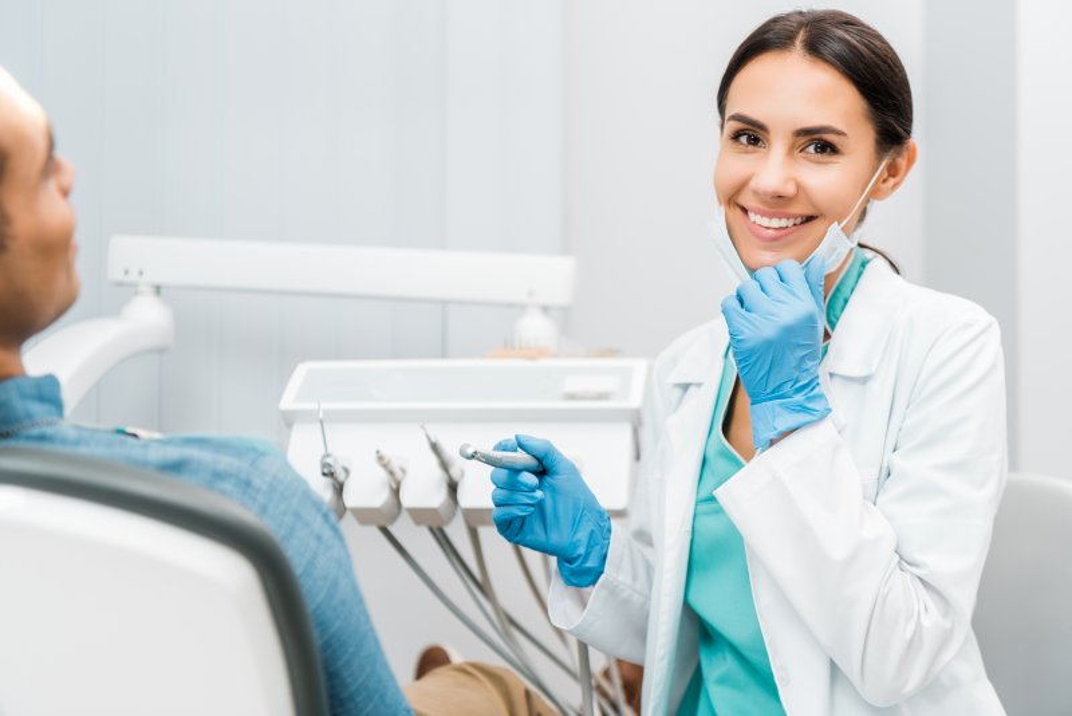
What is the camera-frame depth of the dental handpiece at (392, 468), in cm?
115.5
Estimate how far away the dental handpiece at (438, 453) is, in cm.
114.4
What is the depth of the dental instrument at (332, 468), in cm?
115.0
